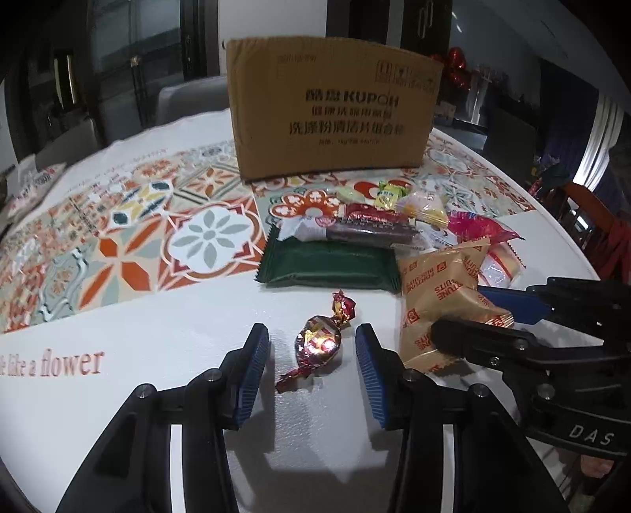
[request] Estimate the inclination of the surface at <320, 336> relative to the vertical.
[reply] 78°.
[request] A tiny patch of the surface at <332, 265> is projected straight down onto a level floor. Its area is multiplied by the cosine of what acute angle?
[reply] 9°.
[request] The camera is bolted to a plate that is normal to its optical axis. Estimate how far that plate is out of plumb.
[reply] 47°.
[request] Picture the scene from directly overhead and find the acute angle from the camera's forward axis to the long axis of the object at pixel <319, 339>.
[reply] 33°.
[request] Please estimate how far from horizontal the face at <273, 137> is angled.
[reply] 89°.
